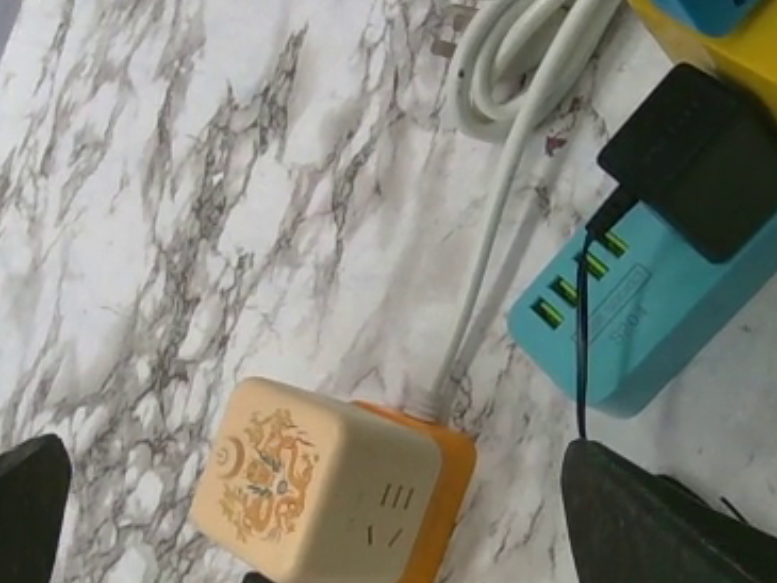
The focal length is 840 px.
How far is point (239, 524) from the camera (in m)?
0.27
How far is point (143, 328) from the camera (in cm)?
46.9
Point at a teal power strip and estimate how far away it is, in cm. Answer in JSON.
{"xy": [665, 298], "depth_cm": 26.0}
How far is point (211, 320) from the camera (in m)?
0.44
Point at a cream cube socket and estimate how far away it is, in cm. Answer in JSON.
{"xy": [313, 490], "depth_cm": 25.4}
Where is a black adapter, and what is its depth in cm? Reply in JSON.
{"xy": [701, 154], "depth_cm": 21.3}
